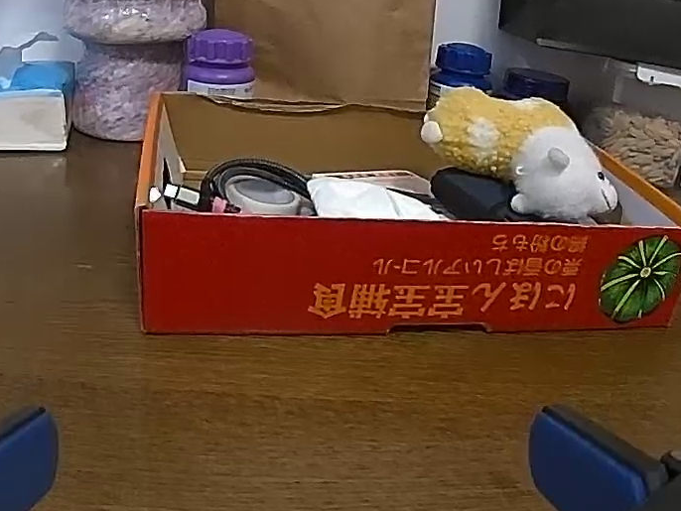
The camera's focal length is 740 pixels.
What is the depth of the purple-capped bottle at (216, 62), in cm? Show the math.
Actual size: about 5.6 cm
Opposite edges: (187, 60), (252, 65)
Size in the image = sqrt((252 - 187)^2 + (65 - 60)^2) = 65 px
Depth = focal length * actual size / size in the image = 740 * 5.6 / 65 = 63.8 cm
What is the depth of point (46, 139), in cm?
61.3
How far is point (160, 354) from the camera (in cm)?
36.5
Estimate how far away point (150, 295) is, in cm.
36.7
